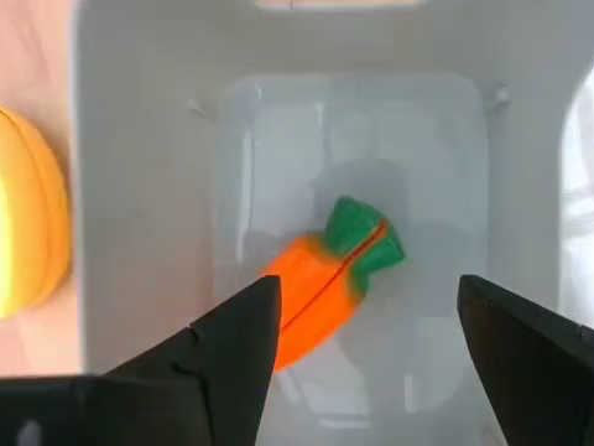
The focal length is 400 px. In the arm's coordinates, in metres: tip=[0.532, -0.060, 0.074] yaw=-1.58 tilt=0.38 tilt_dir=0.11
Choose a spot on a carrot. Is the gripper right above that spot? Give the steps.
Carrot: at (333, 284)
Where the gripper would land: (370, 281)
Error right in the picture ~ -0.013 m
Error up in the picture ~ 0.000 m
Picture right, in the arm's axes = (cos(yaw), sin(yaw)) = (cos(-1.58), sin(-1.58)) = (-0.009, -1.000)
Picture up, in the arm's axes = (-sin(yaw), cos(yaw)) = (1.000, -0.009)
Move = error right * picture right + error up * picture up = -0.013 * (-0.009, -1.000) + 0.000 * (1.000, -0.009) = (0.000, 0.013) m
New position = tip + move = (0.532, -0.060) + (0.000, 0.013) = (0.532, -0.047) m
Distance to move = sqrt(0.000**2 + 0.013**2) = 0.013 m
Lined up (within 0.02 m)? 0.013 < 0.02, so yes
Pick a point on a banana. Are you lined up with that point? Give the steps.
Banana: at (6, 203)
Where the gripper would land: (370, 281)
Error right in the picture ~ -0.143 m
Error up in the picture ~ 0.031 m
Picture right, in the arm's axes = (cos(yaw), sin(yaw)) = (cos(-1.58), sin(-1.58)) = (-0.009, -1.000)
Picture up, in the arm's axes = (-sin(yaw), cos(yaw)) = (1.000, -0.009)
Move = error right * picture right + error up * picture up = -0.143 * (-0.009, -1.000) + 0.031 * (1.000, -0.009) = (0.032, 0.143) m
New position = tip + move = (0.532, -0.060) + (0.032, 0.143) = (0.564, 0.083) m
Distance to move = sqrt(0.032**2 + 0.143**2) = 0.147 m
Lined up (within 0.02 m)? 0.147 >= 0.02, so no
